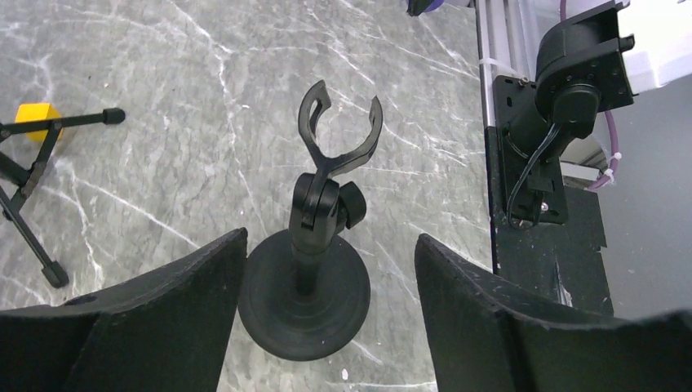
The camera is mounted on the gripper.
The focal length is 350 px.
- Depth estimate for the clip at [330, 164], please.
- 0.153 m
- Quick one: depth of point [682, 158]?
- 0.439 m
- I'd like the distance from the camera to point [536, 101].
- 0.328 m
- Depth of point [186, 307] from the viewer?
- 0.093 m
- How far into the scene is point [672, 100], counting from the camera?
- 0.486 m
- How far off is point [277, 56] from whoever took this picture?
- 0.434 m
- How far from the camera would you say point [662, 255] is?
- 0.372 m
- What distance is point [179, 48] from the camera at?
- 0.420 m
